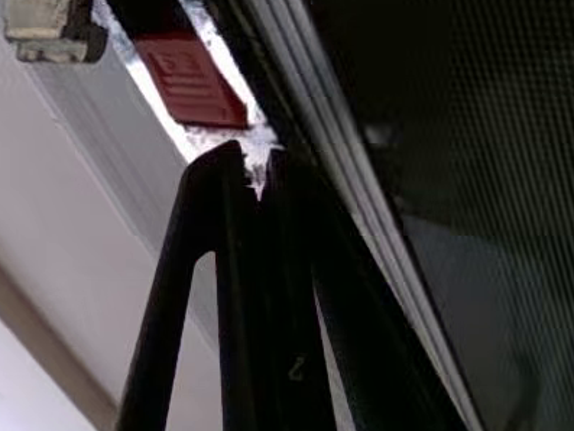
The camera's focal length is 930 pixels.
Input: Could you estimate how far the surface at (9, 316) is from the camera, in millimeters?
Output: 994mm
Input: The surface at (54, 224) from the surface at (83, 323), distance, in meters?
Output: 0.179m
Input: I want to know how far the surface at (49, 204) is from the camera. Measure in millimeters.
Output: 767mm
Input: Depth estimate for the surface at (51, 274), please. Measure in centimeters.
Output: 89.2cm
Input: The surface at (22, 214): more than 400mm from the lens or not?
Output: Yes
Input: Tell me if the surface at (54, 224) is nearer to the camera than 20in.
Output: No
